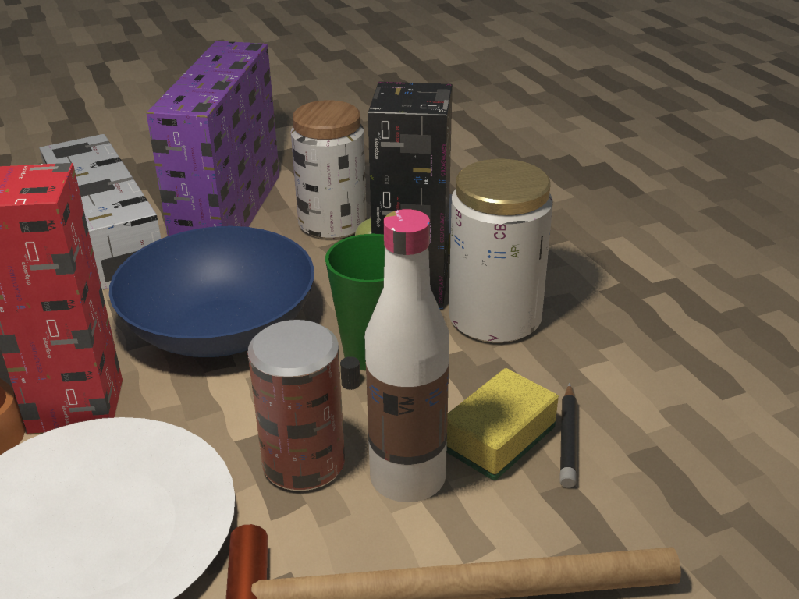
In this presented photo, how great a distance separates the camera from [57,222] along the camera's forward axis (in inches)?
26.76

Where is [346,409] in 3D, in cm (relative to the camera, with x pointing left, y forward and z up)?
(4.5, 81.2, -9.5)

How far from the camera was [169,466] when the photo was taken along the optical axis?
2.441 feet

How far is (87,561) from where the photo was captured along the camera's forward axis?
0.67m

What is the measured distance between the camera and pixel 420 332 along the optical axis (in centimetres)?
64.1

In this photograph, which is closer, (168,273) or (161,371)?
(161,371)

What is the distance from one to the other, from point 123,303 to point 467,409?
34.6 centimetres

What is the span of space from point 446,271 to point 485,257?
0.445ft

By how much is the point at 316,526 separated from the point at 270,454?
6.4cm

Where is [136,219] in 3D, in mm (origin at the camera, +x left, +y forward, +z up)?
(263, 943, 80)

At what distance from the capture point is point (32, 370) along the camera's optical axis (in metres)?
0.75

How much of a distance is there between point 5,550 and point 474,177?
1.574 feet

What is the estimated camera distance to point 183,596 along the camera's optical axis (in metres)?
0.65

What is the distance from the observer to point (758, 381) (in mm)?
838

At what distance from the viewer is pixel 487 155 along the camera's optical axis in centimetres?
121.0

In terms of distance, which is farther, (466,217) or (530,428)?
(466,217)

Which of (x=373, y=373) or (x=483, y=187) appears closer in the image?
(x=373, y=373)

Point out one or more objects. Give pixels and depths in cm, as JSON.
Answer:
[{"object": "jar", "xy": [499, 249], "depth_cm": 82.1}, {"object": "sponge", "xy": [500, 423], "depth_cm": 74.3}]
